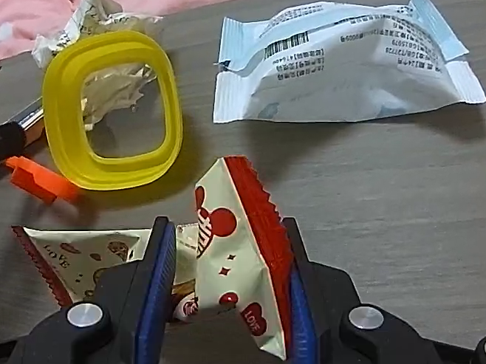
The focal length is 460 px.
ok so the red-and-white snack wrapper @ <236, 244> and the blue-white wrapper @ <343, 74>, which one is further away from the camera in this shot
the blue-white wrapper
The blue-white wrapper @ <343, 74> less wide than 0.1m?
yep
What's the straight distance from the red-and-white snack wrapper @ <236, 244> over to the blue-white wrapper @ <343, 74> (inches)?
3.6in
